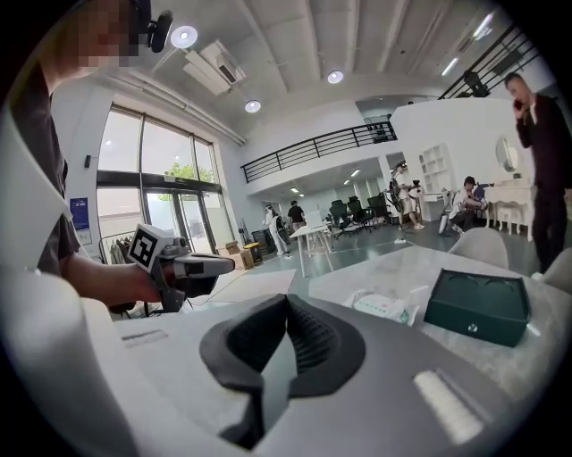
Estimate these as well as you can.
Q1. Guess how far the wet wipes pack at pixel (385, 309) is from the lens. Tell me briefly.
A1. About 0.3 m from the camera.

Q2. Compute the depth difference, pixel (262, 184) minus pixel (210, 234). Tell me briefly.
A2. Around 1.7 m deeper.

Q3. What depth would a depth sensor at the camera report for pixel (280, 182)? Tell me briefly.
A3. About 5.1 m.

